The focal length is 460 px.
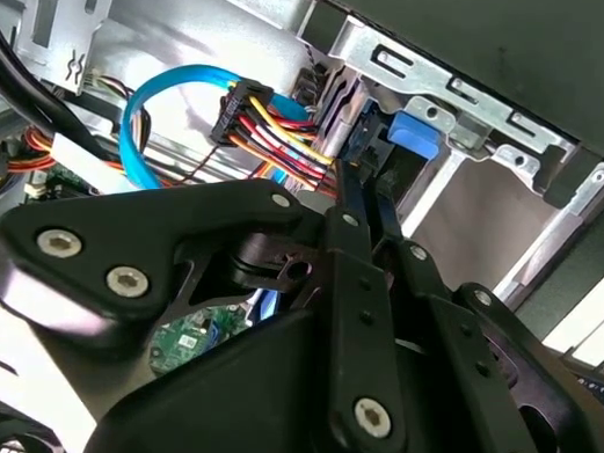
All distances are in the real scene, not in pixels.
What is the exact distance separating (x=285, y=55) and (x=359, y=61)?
0.17m

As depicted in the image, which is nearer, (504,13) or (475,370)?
(475,370)

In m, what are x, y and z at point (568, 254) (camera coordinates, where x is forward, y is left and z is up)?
(0.153, -0.092, -0.010)

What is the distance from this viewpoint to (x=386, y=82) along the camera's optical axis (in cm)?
13.2

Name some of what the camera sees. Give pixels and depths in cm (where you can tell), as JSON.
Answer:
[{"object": "disk", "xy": [414, 134], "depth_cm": 14.5}, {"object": "blue data cable", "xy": [154, 92]}]

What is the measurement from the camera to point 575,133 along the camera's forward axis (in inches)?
5.23

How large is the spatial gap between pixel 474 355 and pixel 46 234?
0.08m

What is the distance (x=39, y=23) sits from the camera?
227 mm

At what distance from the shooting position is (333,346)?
0.242 ft

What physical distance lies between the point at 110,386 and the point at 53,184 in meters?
0.28

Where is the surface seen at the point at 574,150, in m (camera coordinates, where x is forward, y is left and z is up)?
(0.141, -0.086, 0.024)

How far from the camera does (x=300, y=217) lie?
0.12m

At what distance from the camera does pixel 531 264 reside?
16.2cm

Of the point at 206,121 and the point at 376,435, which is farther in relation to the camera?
the point at 206,121

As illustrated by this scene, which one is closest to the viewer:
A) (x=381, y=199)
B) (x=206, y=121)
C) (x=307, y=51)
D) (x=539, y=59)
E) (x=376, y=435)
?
(x=376, y=435)

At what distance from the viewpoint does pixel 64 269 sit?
2.66 inches

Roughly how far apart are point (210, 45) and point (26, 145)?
0.437ft

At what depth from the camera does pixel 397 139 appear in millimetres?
148
